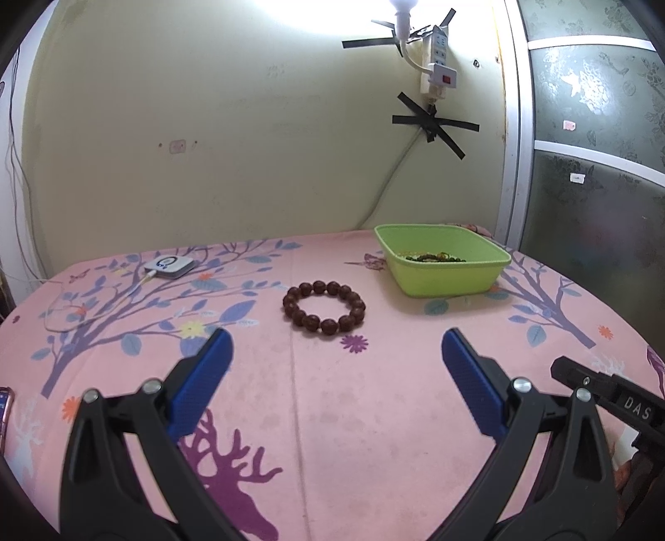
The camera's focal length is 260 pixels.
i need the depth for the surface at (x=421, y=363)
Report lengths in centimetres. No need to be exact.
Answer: around 21 cm
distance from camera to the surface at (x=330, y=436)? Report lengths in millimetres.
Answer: around 145 mm
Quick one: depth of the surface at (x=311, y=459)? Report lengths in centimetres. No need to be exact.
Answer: around 13 cm
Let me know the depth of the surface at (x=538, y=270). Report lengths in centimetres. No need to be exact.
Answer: around 37 cm
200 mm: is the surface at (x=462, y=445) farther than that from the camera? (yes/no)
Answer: no
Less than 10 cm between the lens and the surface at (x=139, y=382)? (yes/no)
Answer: no
